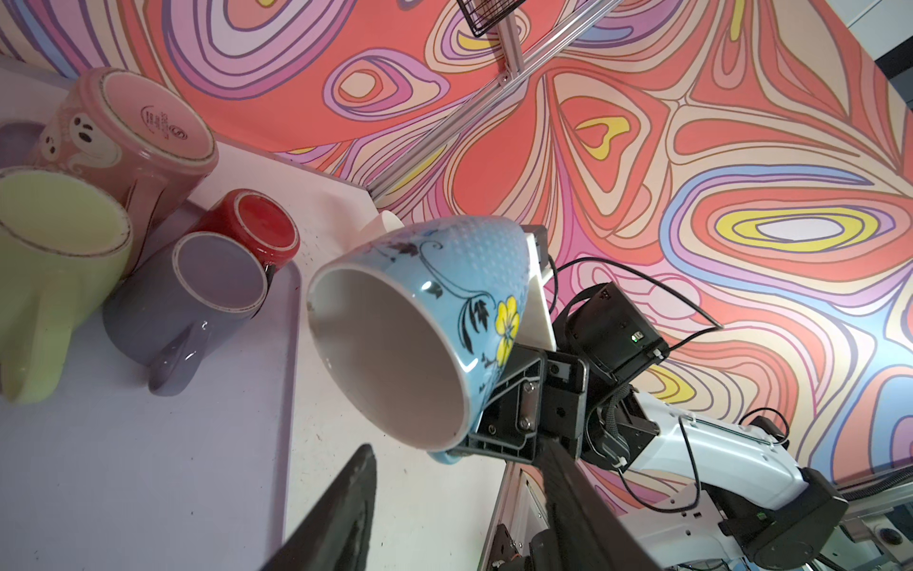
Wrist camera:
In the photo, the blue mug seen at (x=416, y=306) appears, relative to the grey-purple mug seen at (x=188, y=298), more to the right.
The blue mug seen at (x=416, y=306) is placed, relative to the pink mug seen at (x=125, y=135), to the right in this shot.
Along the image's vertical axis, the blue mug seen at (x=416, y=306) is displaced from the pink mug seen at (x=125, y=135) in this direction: down.
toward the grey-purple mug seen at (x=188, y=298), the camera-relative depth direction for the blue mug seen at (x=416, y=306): farther
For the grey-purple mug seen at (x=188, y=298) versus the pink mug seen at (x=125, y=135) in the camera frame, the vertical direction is down.
